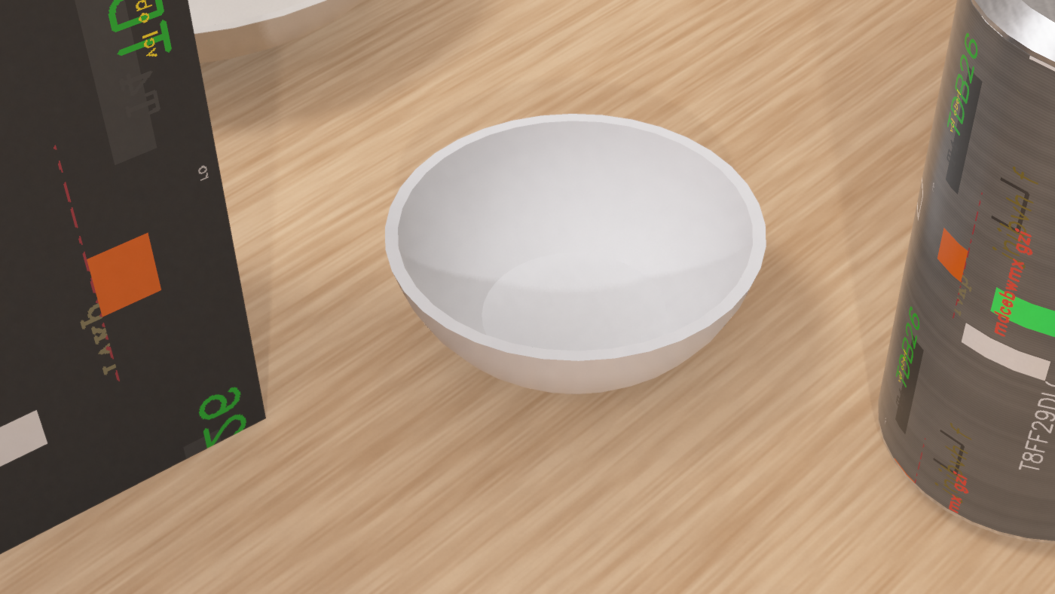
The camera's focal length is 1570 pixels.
Between the bowl near <575, 249> and the spot at <217, 354>, what's the distance?
10.1 cm
Which is nearer to us in this shot, the spot at <222, 270> or the spot at <549, 99>?
the spot at <222, 270>
Now determine: the spot at <222, 104> or the spot at <217, 354>, which is farther from the camera?
the spot at <222, 104>
Work out how much farther the bowl near <575, 249> lies from the camera than the spot at <958, 284> does.
9.8 cm
Camera-to-spot at <384, 81> range?
46.3 cm
is the camera less than 30 cm away from the spot at <811, 83>
Yes or no?
no
Estimate the real-world distance between the spot at <811, 83> and the spot at <958, 284>.
16.9 cm
Work out how far the spot at <384, 81> is from the spot at <222, 104>.
4.7 cm
